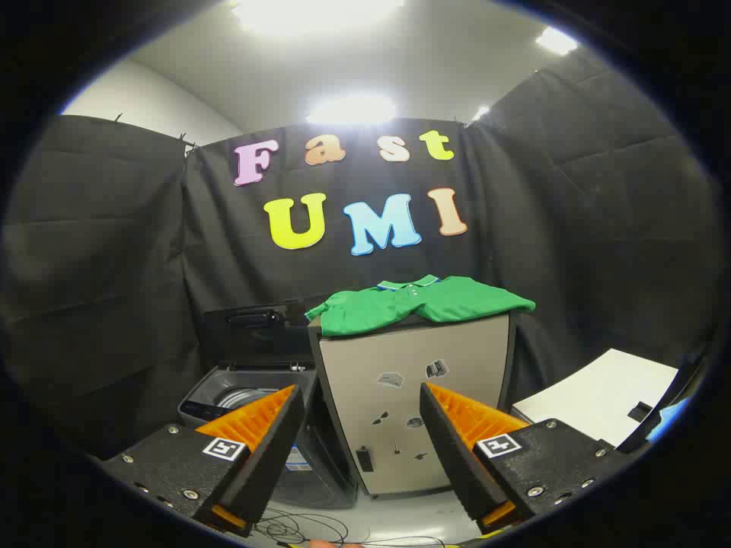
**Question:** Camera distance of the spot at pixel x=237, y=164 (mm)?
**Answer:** Approx. 1173 millimetres.

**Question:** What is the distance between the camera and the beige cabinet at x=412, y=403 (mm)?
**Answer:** Approx. 417 millimetres.

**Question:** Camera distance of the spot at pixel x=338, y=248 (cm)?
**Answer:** Approx. 121 centimetres.

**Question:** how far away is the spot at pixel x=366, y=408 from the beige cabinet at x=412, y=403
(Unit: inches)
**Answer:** Approx. 4 inches.

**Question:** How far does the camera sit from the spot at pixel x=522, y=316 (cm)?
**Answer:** Approx. 102 centimetres.

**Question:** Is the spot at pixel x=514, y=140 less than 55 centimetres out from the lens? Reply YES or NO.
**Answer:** NO.

